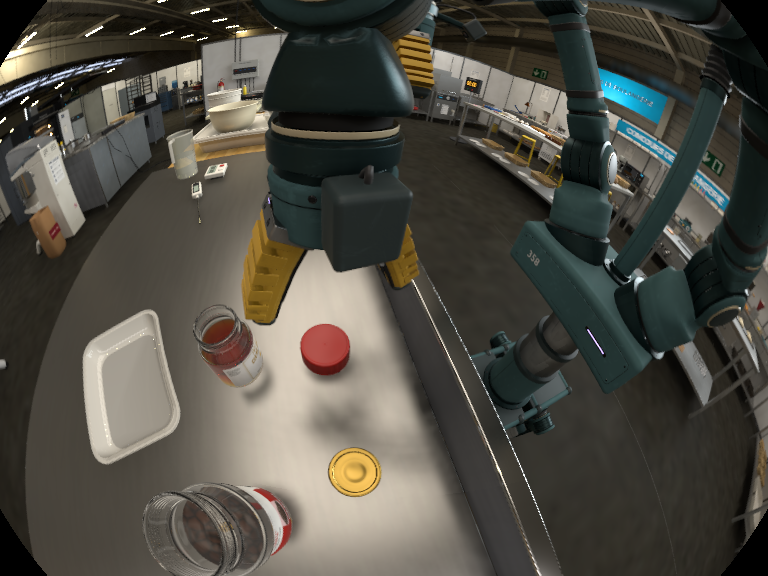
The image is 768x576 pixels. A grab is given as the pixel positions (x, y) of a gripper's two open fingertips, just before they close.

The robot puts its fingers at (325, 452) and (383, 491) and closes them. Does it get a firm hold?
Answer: Yes

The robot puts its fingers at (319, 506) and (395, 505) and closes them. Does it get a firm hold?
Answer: No

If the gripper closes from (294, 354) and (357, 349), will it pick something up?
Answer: Yes

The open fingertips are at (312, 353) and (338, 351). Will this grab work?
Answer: No

